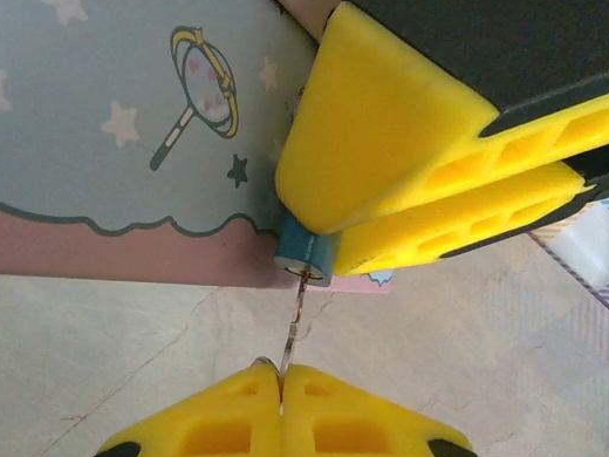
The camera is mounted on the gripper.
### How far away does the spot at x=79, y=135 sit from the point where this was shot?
59 millimeters

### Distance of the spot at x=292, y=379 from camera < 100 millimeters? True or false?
true

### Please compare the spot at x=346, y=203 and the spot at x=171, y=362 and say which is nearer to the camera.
the spot at x=346, y=203

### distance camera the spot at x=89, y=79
59 millimeters

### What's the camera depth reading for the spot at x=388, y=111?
74 millimeters

